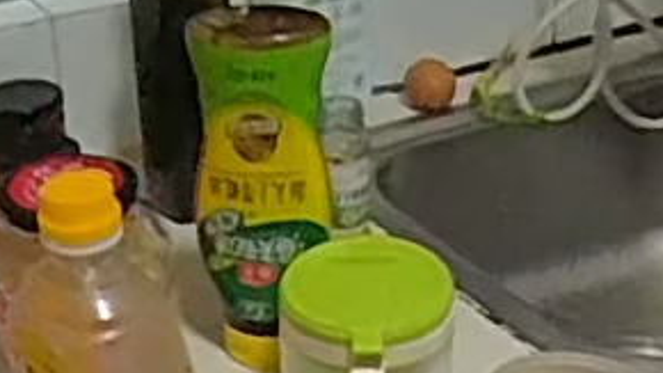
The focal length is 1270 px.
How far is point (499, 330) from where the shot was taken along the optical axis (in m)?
0.834

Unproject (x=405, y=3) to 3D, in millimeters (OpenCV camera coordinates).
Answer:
(71, -177, 1263)

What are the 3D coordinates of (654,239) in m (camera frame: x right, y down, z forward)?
(0.304, 0.051, 1.242)

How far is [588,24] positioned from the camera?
4.120 feet

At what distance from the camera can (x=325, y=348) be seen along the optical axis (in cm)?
68.5

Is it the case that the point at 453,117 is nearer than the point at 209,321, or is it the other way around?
the point at 209,321

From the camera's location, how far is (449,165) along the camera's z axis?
1.168m

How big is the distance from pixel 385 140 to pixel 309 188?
1.177 feet

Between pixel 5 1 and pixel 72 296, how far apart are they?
1.751 ft

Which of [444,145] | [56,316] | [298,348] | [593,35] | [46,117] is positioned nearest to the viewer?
[56,316]

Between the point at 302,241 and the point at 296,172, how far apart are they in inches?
1.73

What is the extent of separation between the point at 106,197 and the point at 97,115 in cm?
49.3

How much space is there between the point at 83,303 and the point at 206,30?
20.9 cm

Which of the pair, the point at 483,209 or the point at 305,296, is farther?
the point at 483,209

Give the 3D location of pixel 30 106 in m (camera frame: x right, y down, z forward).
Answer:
(-0.226, -0.061, 0.946)

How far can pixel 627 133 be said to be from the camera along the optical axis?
118.7 centimetres

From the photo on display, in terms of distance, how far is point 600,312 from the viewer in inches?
49.24

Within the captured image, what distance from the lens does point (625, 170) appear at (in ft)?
3.942

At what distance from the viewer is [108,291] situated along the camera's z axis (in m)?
0.555

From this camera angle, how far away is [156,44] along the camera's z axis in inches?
37.76

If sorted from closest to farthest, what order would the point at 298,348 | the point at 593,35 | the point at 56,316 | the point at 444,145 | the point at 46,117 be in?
the point at 56,316 < the point at 298,348 < the point at 46,117 < the point at 444,145 < the point at 593,35

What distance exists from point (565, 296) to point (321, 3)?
0.402 meters

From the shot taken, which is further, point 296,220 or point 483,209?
point 483,209
